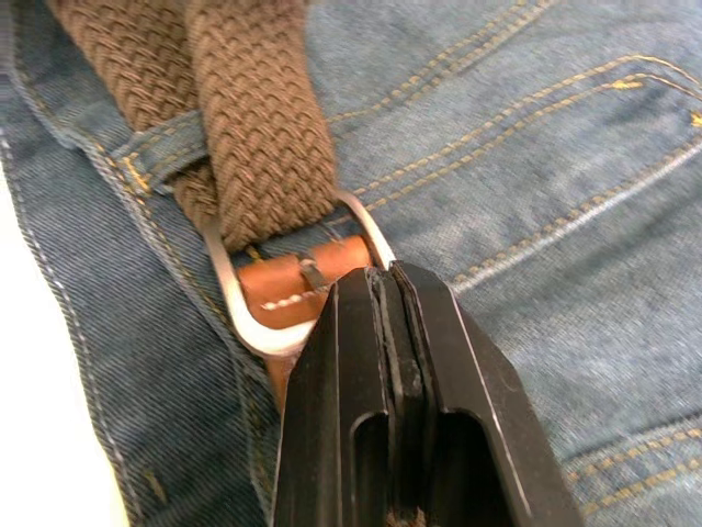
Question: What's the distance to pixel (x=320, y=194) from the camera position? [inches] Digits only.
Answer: 4.3

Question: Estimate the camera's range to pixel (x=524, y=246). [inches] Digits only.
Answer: 4.7

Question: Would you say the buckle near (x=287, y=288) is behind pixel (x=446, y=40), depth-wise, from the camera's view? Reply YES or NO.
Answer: NO

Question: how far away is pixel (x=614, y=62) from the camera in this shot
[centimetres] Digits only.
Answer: 14.4

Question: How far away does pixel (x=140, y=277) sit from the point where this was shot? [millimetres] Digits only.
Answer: 114

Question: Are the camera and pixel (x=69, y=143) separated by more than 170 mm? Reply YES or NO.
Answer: NO

